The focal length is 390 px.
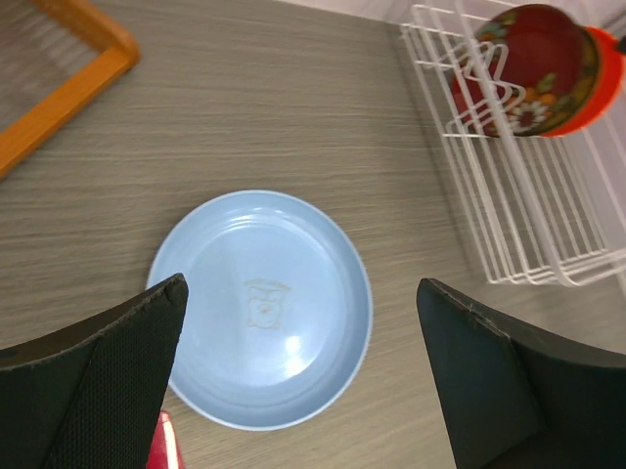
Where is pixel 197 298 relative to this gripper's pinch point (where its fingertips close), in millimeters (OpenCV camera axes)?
(-93, 33, 168)

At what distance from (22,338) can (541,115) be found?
1.913 feet

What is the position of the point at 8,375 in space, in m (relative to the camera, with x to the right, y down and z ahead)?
(-0.048, 0.022, 0.060)

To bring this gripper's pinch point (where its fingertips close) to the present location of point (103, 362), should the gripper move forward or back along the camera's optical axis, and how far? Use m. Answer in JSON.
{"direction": "back", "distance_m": 0.062}

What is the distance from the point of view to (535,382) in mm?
75

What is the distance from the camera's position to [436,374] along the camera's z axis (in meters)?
0.130

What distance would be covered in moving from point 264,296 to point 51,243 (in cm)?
17.1

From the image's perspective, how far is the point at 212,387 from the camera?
300 millimetres

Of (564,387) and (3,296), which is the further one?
(3,296)

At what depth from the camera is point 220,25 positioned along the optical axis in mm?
414

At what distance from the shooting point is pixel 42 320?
272mm

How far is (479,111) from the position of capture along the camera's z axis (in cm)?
51.9

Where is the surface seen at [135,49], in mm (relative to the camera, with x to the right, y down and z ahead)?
(-155, -163, 331)

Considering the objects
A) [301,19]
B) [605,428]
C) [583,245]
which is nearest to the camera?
[605,428]

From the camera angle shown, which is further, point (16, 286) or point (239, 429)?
point (239, 429)

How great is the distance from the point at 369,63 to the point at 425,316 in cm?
44.0

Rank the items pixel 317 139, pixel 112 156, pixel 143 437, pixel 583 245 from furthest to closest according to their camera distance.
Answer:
pixel 583 245 > pixel 317 139 > pixel 112 156 > pixel 143 437

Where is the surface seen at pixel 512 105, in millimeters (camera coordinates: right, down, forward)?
(252, -168, 485)

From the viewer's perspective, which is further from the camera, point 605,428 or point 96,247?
point 96,247

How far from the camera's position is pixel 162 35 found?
381 mm

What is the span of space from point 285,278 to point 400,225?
0.161 m

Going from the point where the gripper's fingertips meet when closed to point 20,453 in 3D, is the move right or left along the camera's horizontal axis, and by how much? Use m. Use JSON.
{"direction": "left", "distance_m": 0.047}

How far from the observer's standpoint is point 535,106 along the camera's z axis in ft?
1.563

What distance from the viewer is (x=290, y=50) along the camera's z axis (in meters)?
0.446

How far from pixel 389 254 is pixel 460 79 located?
0.278 m

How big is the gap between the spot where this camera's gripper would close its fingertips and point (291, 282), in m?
0.209

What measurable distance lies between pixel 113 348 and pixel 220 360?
233 mm
